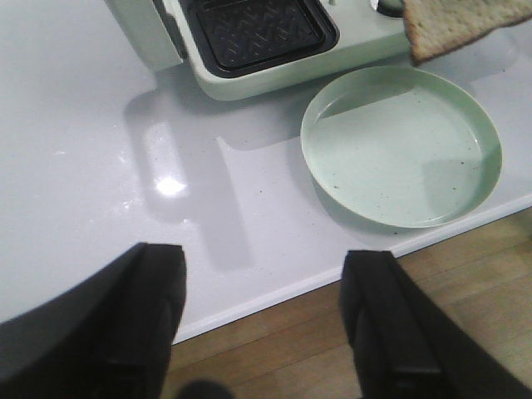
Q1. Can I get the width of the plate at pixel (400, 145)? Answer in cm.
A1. I'd say 18.5 cm.

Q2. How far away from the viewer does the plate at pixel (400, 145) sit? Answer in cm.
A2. Depth: 40.3 cm.

